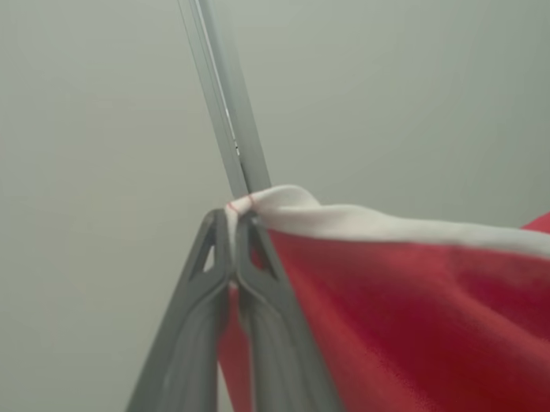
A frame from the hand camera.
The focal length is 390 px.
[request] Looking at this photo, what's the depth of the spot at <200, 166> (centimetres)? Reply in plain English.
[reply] Relative to the camera, the spot at <200, 166> sits at a depth of 59.5 centimetres.
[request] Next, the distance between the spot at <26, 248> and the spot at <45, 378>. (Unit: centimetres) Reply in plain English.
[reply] Going straight from the spot at <26, 248> to the spot at <45, 378> covers 17.6 centimetres.
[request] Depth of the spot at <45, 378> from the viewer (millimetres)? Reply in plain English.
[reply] From the viewpoint of this photo, the spot at <45, 378> is 488 millimetres away.
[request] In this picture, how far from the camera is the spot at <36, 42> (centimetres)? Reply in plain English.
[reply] Relative to the camera, the spot at <36, 42> sits at a depth of 46.2 centimetres.
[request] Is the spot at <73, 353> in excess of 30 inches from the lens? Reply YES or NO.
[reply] NO
